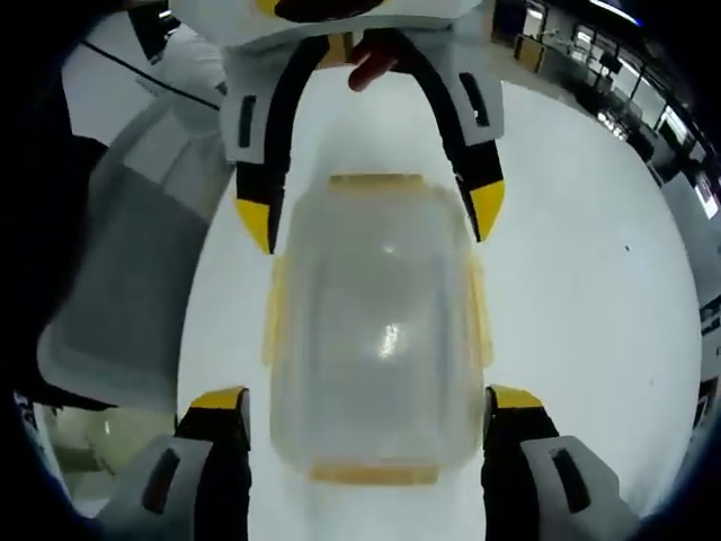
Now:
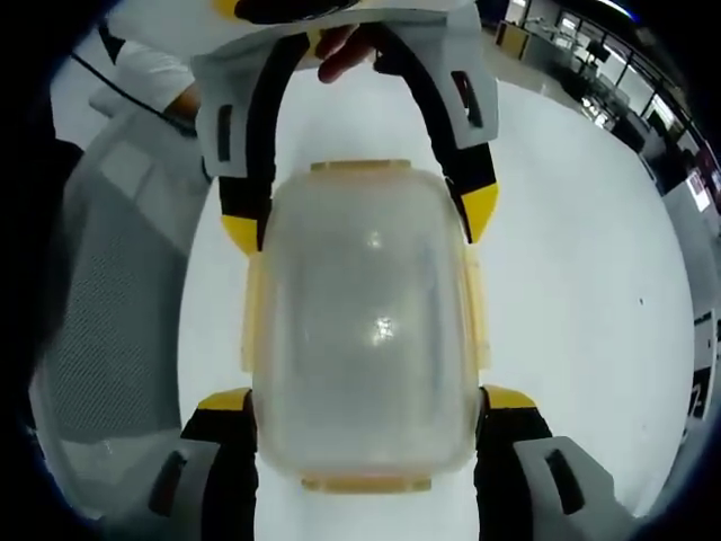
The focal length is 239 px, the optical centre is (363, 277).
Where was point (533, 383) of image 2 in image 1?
[512, 280]
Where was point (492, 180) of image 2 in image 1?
on the gripper
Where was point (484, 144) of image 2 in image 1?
on the gripper
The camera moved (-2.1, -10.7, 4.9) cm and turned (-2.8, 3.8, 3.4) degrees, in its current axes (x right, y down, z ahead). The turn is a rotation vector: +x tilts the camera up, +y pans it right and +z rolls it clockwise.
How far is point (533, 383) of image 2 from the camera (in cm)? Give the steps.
Same point in image 1: (512, 280)
Lens distortion: too large to triangulate
Depth ≈ 15.3 cm
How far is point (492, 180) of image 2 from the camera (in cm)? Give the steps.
Same point in image 1: it moves with the camera, so can't triangulate
Depth ≈ 9.3 cm
